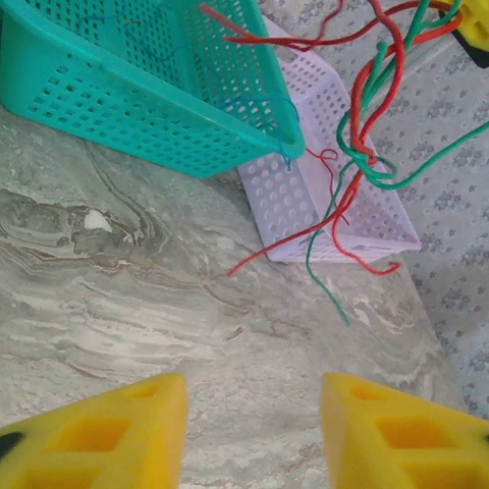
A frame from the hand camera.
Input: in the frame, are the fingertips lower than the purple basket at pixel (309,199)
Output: Yes.
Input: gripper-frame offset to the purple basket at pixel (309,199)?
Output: It's 2.2 inches to the right, 2.2 inches down and 11.8 inches forward in the gripper's frame.
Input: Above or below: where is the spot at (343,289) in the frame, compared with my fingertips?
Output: In the frame, the spot at (343,289) is above the fingertips.
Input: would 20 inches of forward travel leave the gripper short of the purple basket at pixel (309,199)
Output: No.
